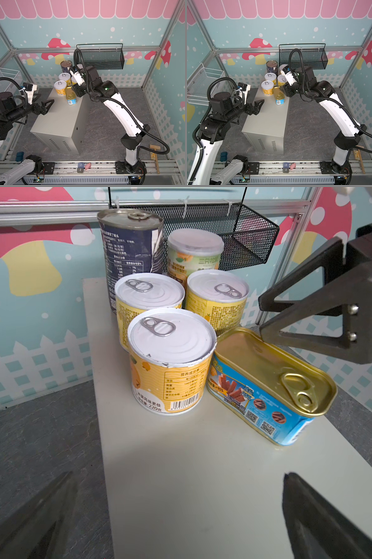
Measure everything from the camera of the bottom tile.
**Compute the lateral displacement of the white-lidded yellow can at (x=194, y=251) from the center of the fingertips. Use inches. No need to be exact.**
right: 1 in

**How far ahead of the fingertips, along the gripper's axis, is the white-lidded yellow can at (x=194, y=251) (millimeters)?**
225 mm

